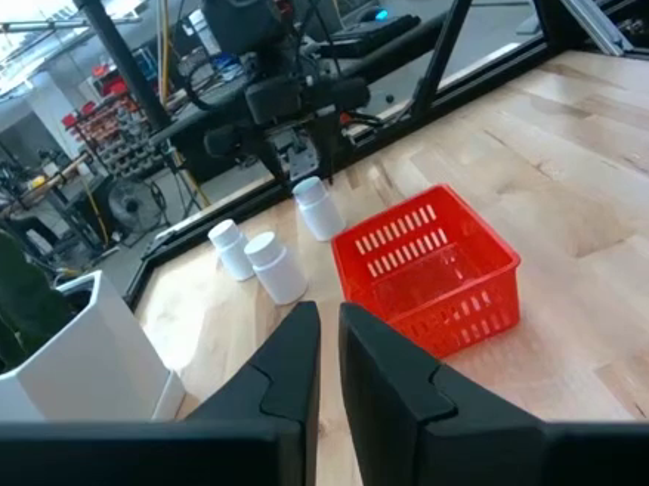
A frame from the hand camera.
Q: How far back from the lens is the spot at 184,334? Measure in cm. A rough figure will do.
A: ~56 cm
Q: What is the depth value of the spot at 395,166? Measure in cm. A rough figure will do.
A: ~69 cm
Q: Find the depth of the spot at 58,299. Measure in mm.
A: ~379 mm
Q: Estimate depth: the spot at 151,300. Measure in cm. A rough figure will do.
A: ~70 cm
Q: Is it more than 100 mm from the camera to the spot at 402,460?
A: no
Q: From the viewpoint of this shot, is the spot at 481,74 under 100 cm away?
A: yes
